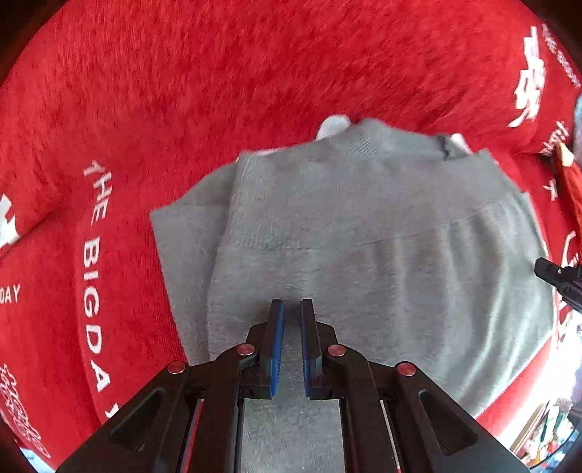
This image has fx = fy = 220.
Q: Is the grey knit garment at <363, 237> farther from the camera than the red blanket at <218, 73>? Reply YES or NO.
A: YES
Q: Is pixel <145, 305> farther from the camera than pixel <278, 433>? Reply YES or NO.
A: YES
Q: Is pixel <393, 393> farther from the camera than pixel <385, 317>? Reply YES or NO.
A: NO
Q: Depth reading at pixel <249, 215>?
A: ~153 millimeters
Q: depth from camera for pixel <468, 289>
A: ~146 millimeters
